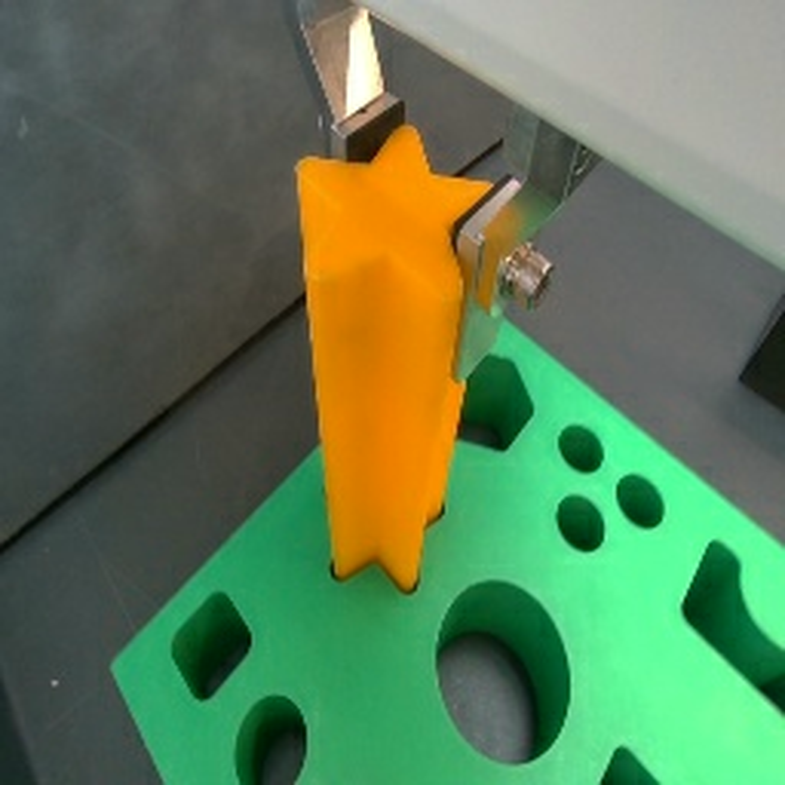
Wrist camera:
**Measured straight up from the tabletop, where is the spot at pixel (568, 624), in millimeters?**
48 mm

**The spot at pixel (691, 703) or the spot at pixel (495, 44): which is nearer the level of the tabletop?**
The spot at pixel (691, 703)

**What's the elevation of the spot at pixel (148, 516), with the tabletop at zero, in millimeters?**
0 mm

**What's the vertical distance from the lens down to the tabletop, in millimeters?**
244 mm

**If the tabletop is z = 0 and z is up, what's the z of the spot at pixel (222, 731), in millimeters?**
48 mm

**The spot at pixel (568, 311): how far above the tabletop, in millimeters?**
0 mm

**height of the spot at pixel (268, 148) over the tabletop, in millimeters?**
67 mm

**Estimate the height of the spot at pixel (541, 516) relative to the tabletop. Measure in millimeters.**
48 mm

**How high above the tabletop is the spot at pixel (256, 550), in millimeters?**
49 mm

